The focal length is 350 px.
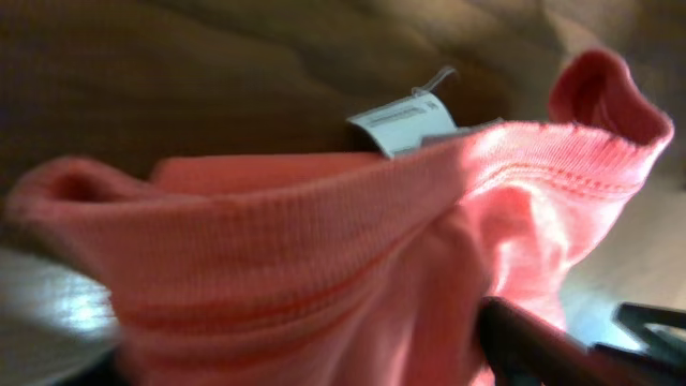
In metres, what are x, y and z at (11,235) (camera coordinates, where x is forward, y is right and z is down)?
(0.068, -0.066, 0.008)

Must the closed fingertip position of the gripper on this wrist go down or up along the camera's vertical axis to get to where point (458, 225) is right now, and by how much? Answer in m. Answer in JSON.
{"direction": "up", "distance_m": 0.025}

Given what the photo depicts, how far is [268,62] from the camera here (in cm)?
8.5

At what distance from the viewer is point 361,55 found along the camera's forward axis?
0.100m

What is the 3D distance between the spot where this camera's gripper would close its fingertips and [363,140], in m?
0.053

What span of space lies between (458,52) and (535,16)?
0.048m

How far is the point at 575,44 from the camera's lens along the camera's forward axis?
166 mm

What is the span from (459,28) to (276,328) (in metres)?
0.111

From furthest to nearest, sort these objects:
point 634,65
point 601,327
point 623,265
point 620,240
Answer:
point 601,327, point 623,265, point 620,240, point 634,65

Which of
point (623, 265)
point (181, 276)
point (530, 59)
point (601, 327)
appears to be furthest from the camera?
point (601, 327)

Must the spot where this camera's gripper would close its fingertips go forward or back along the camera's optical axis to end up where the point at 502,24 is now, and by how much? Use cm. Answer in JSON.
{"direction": "forward", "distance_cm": 3.6}

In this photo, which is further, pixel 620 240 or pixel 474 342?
pixel 620 240

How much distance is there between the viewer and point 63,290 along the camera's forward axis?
0.076 meters

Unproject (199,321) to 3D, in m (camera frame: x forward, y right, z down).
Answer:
(0.066, -0.028, 0.024)

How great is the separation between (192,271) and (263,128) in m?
0.041

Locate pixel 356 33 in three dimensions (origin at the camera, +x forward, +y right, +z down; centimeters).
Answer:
(9.7, 0.3, -4.5)

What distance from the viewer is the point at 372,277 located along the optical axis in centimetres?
7.9

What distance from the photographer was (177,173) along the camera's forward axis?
8.0cm

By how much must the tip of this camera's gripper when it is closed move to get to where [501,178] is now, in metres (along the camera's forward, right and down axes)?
(0.008, 0.047, -0.038)

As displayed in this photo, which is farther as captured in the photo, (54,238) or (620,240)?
(620,240)

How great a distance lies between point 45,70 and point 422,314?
94 mm

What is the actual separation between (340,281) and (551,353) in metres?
0.042

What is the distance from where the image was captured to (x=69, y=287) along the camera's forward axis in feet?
0.250

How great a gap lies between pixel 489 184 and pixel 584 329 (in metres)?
0.372

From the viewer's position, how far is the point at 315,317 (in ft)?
0.237

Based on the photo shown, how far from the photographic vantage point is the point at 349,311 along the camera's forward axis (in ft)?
0.250

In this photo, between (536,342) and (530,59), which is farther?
(530,59)
